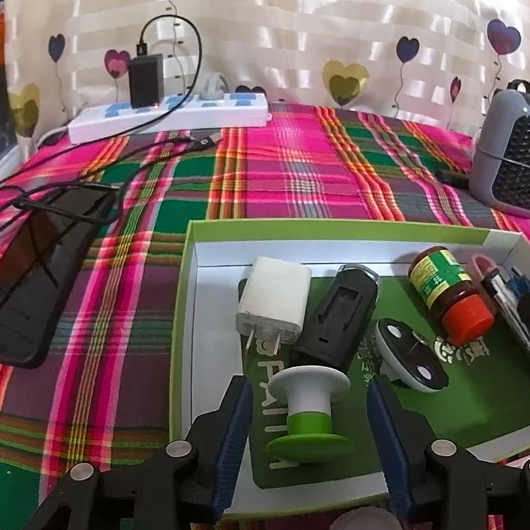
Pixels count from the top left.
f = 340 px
Q1. Is the white plug at (273, 304)'s width bigger than 2 centimetres? Yes or no?
A1. Yes.

Q2. Guess the length of the white plug at (273, 304). Write numbers in words.
A2. Four centimetres.

Q3. At what distance from the camera does the white plug at (273, 304) appear? Write numbers in words.
A3. Sixteen centimetres.

